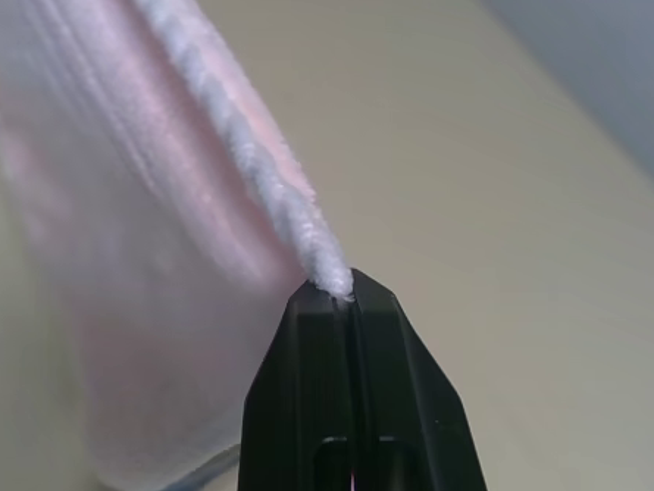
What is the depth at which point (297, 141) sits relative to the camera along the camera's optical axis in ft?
1.74

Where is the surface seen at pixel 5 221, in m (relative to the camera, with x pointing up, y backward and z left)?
(0.017, -0.383, 0.221)

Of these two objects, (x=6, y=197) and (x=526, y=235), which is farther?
(x=526, y=235)

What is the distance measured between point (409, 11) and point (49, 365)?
60.5 centimetres

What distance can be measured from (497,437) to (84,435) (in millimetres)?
313

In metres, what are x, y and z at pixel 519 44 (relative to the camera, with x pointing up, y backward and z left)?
(0.283, -0.836, -0.271)

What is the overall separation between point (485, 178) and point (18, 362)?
485 millimetres

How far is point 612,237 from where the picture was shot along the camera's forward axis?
69.2 centimetres

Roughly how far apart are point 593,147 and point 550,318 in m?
0.32

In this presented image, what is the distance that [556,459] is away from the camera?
485mm

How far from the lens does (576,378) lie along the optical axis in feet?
1.79

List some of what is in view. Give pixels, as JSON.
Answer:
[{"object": "towel", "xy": [122, 138]}]

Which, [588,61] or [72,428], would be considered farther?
[588,61]

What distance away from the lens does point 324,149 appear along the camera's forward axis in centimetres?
54.5

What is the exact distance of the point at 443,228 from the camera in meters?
0.56

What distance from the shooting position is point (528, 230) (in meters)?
0.62

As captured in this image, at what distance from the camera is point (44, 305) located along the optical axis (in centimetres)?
37.2
